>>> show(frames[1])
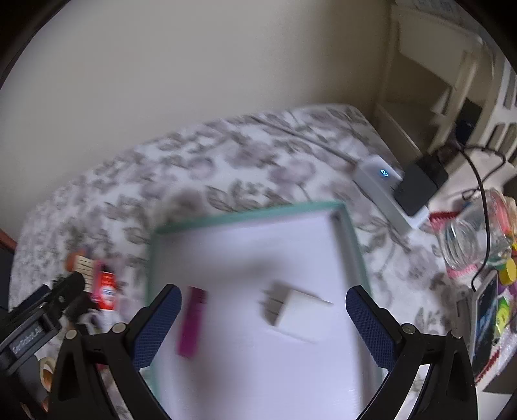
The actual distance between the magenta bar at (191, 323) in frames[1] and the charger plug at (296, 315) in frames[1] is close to 4.3 inches.
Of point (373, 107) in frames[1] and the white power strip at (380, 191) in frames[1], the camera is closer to the white power strip at (380, 191) in frames[1].
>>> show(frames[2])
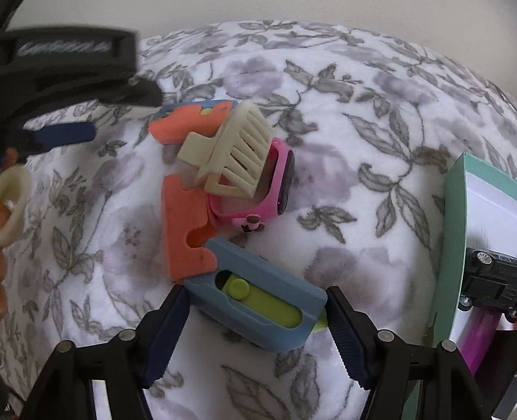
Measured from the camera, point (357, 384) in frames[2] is 3.7 inches away.
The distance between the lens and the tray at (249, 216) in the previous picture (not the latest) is 8.7 inches.
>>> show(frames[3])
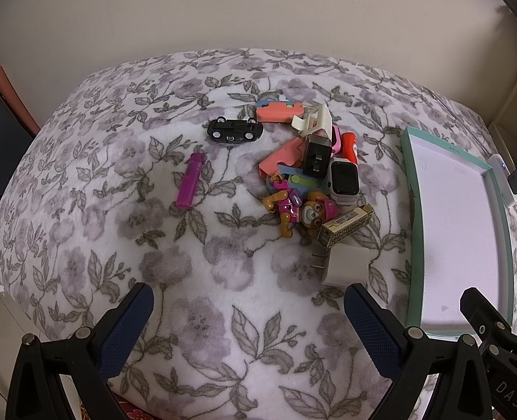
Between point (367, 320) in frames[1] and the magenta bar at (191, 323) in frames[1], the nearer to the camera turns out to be point (367, 320) in frames[1].
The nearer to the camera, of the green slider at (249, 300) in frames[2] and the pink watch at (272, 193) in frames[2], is the green slider.
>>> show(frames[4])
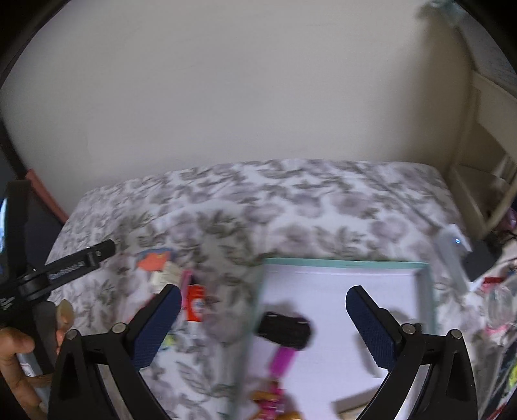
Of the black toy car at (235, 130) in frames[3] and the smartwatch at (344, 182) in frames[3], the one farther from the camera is the black toy car.
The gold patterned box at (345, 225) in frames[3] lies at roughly 8.1 inches from the camera.
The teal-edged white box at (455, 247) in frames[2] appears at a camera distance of 3.7 inches.
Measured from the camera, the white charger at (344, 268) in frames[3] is 7.8 inches away.
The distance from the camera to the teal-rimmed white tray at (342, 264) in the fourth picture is 9.3 inches.
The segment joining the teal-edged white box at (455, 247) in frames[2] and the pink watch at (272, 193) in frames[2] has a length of 4.4 inches.
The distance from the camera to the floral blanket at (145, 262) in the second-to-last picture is 9.1 inches.
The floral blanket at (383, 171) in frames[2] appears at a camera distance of 5.7 inches.
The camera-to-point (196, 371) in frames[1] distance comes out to 6.5 inches.
